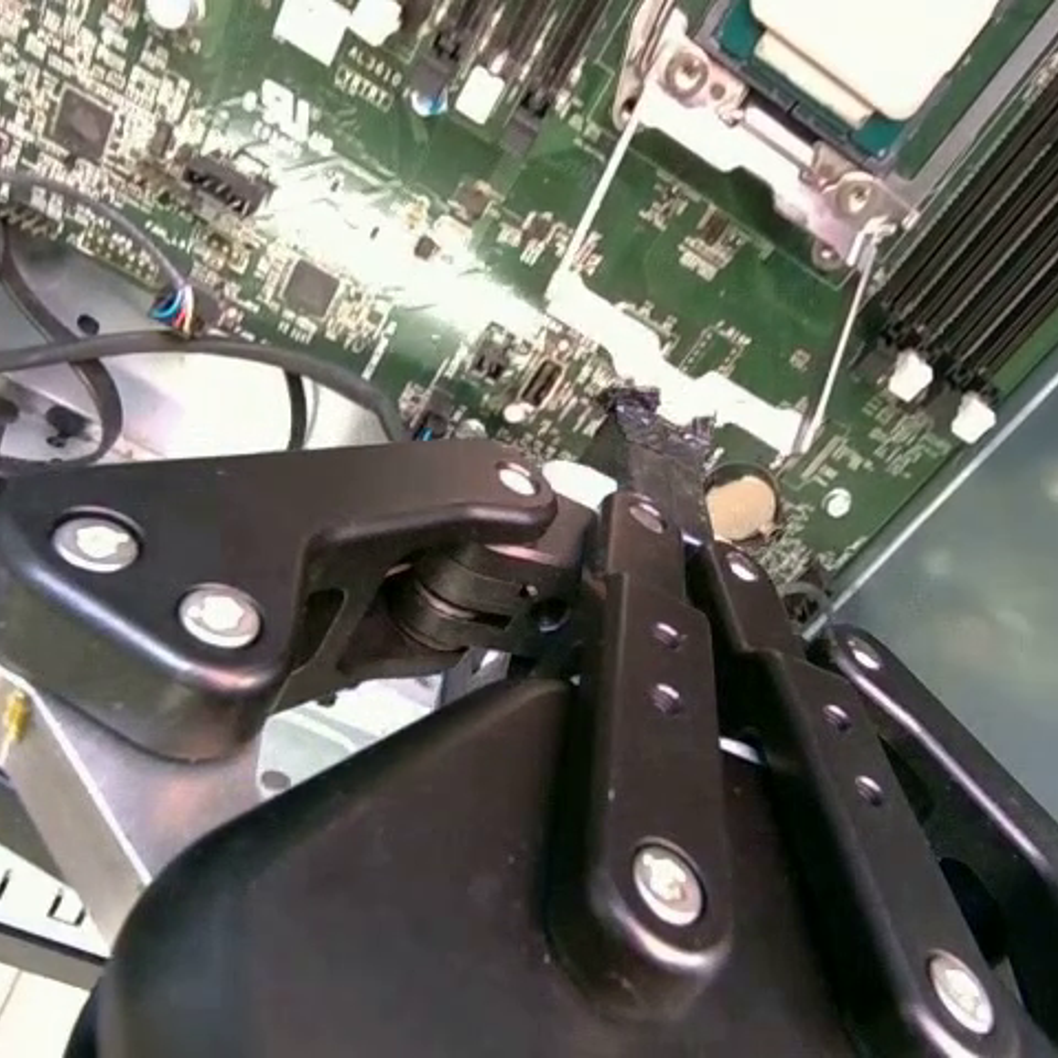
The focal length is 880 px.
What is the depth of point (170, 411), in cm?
24.4
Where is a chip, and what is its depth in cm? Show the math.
Pixel: (80, 122)
Edges: (72, 155), (91, 99)
Size in pixels = sqrt((91 - 72)^2 + (155 - 99)^2) = 59 px
True size: about 1.3 cm
Depth = focal length * true size / size in pixels = 880 * 1.3 / 59 = 19.4 cm
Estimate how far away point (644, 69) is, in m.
0.18
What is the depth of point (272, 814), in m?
0.06
